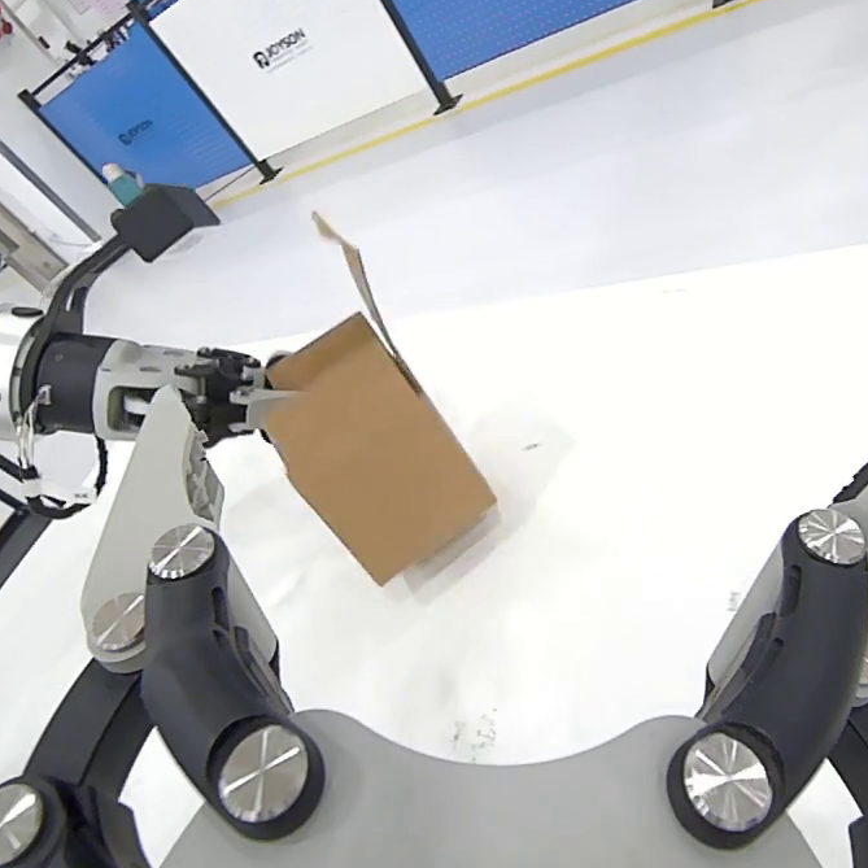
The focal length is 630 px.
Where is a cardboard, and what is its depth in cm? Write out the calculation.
Pixel: (366, 448)
Edge pixels: (272, 441), (407, 366)
Size in pixels = √((407 - 272)² + (441 - 366)²) = 154 px
Actual size ≈ 7.7 cm
Distance = focal length · actual size / size in pixels = 630 · 7.7 / 154 = 31.5 cm
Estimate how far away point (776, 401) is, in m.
0.340
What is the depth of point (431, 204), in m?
2.485
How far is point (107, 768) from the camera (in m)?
0.073
